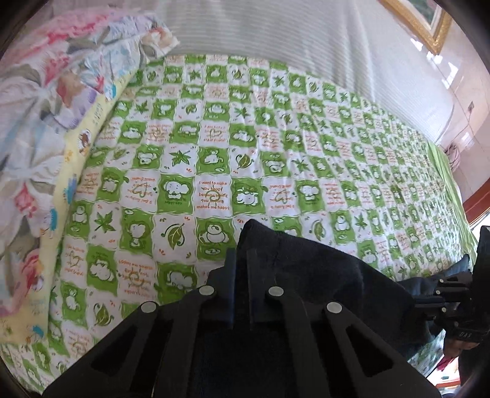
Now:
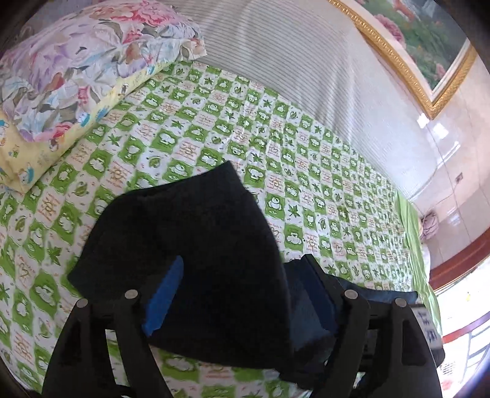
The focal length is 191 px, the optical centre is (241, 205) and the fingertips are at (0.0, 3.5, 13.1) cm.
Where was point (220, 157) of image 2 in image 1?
[259, 187]
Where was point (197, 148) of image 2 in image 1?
[225, 186]
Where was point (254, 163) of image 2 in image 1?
[302, 175]
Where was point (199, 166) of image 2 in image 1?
[238, 213]
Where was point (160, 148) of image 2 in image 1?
[173, 209]
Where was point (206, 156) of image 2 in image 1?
[241, 194]
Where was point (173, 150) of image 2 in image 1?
[192, 204]
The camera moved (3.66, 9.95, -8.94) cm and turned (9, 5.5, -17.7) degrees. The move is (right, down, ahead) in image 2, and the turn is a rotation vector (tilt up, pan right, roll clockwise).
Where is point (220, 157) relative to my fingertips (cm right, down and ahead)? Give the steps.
Same point in image 1: (259, 187)
Lens distortion: small
Corrected for the turn = (259, 187) rotated by (-9, -5.5, 17.7) degrees = (241, 220)
Parallax in y = 220 - 157 = 63 px
Pixels from centre = 220 - 205 = 15 px
Depth = (focal length * move down - pixels from centre * move ahead) / parallax = (191 * 9.95 - 15 * (-8.94)) / 63 = (1900.45 - (-134.1)) / 63 = 2034.55 / 63 = 32.3 cm
Right of the camera = (x - centre x) * depth / focal length = (220 - 241) * 32.3 / 191 = -3.6 cm
Down from the camera = (y - centre y) * depth / focal length = (157 - 205) * 32.3 / 191 = -8.1 cm
Offset = (right, down, depth) - fingertips = (-3.6, -8.1, 32.3) - (0.0, 3.5, 13.1) = (-3.6, -11.6, 19.2) cm
Is that point where the fingertips would close? no
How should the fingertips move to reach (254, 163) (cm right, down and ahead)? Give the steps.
Same point in image 1: (302, 175)
Lens distortion: small
Corrected for the turn = (302, 175) rotated by (-9, -5.5, 17.7) degrees = (284, 222)
Parallax in y = 222 - 163 = 59 px
Pixels from centre = 222 - 205 = 17 px
Depth = (focal length * move down - pixels from centre * move ahead) / parallax = (191 * 9.95 - 17 * (-8.94)) / 59 = (1900.45 - (-151.98)) / 59 = 2052.43 / 59 = 34.8 cm
Right of the camera ~ 2.6 cm
Down from the camera ~ -7.7 cm
Offset = (right, down, depth) - fingertips = (2.6, -7.7, 34.8) - (0.0, 3.5, 13.1) = (2.6, -11.2, 21.7) cm
Is that point where the fingertips would close? no
